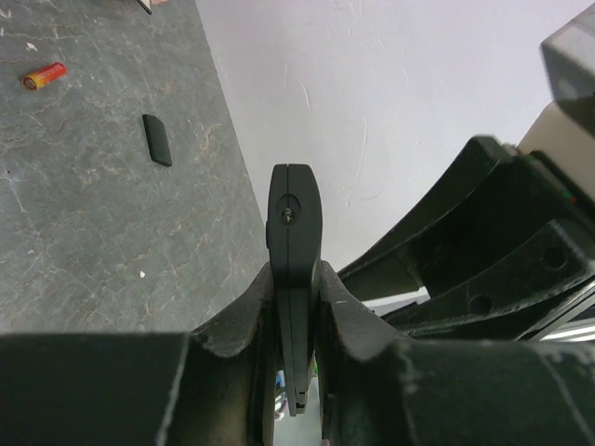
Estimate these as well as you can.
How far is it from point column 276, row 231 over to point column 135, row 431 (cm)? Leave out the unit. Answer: 6.4
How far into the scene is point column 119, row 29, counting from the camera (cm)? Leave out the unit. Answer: 41.8
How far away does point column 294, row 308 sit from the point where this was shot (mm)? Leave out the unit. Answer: 98
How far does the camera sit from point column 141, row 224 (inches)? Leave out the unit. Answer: 14.1
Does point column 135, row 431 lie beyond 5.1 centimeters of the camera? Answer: No
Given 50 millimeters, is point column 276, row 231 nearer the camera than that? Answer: No
